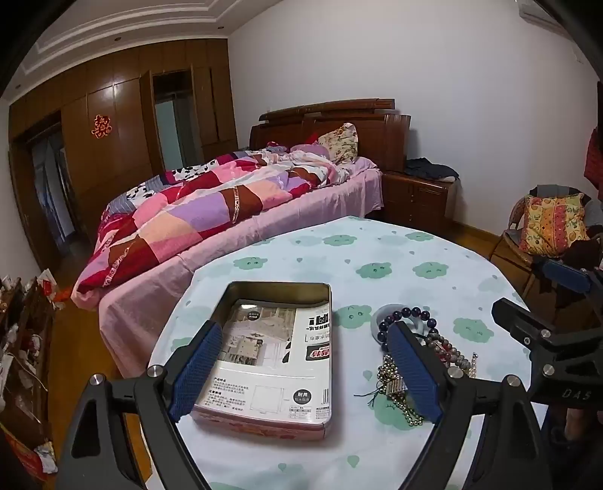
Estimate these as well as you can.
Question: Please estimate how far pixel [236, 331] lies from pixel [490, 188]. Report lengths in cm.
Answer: 192 cm

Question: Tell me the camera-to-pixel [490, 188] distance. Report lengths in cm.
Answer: 128 cm

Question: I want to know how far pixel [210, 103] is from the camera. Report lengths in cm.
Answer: 258 cm

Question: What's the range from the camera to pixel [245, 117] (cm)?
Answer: 285 cm

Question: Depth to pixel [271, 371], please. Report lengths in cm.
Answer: 24 cm

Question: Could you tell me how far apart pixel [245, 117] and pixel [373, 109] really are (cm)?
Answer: 210 cm

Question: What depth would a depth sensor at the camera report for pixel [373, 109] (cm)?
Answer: 156 cm

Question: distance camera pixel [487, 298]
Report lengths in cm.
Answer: 28 cm

